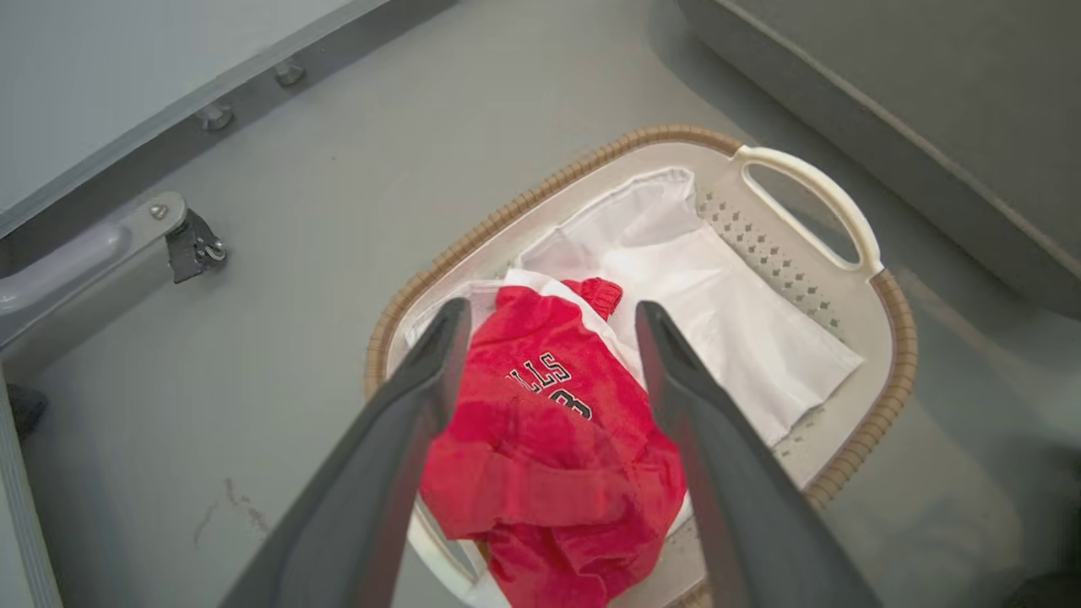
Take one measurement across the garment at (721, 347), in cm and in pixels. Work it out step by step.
Physical size ≈ 21.1 cm
Endpoints: (590, 205), (792, 425)
Size in the image = √((792 − 590)² + (425 − 205)²) = 299 px
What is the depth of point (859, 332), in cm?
26.0
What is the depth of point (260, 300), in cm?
42.2
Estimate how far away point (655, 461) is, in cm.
26.8
